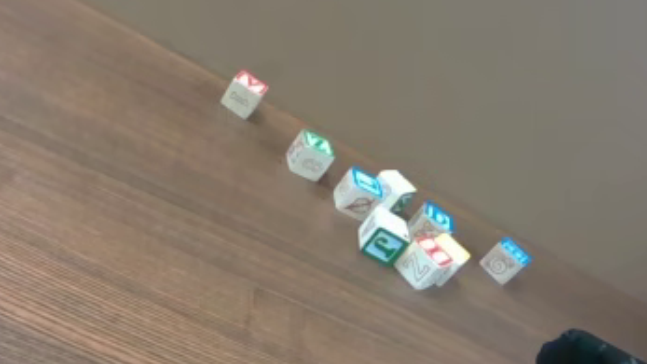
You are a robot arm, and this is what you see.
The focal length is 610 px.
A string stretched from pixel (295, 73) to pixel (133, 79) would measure 17.9 cm.
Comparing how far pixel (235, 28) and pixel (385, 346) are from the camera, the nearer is pixel (385, 346).
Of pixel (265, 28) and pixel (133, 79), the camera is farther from pixel (265, 28).
